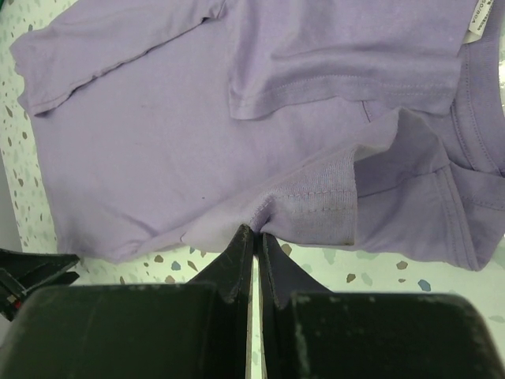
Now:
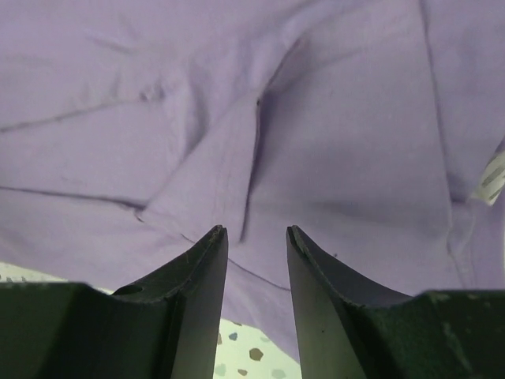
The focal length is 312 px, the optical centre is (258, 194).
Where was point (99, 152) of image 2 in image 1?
[173, 72]
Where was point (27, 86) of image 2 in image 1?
[127, 30]
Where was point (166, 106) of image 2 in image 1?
[228, 20]
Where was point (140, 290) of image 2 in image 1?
on the gripper
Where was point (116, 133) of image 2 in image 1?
[188, 52]
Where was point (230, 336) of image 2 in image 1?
hidden
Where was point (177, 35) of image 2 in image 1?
out of view
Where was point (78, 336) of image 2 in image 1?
on the gripper
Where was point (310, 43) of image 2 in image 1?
out of view
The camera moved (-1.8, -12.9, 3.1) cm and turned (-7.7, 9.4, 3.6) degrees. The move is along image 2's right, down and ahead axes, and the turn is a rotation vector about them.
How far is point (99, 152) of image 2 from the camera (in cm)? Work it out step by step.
Match in image 1: (173, 72)
Lens distortion: small
With the camera's turn undone = (173, 72) rotated by (7.7, -9.4, -3.6) degrees = (97, 19)
Parallax in y = 19 - 152 = -133 px
Pixels from centre = 19 - 194 = -175 px
Depth = (focal length * move down - pixels from centre * move ahead) / parallax = (312 * (-12.9) - (-175) * 3.1) / (-133) = (-4024.8 - (-542.5)) / (-133) = -3482.3 / (-133) = 26.2 cm
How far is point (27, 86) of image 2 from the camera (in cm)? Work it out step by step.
Match in image 1: (127, 30)
Lens distortion: small
With the camera's turn undone = (127, 30) rotated by (7.7, -9.4, -3.6) degrees = (32, -36)
Parallax in y = -36 - 86 = -122 px
Pixels from centre = -36 - 194 = -230 px
Depth = (focal length * move down - pixels from centre * move ahead) / parallax = (312 * (-12.9) - (-230) * 3.1) / (-122) = (-4024.8 - (-713)) / (-122) = -3311.8 / (-122) = 27.1 cm
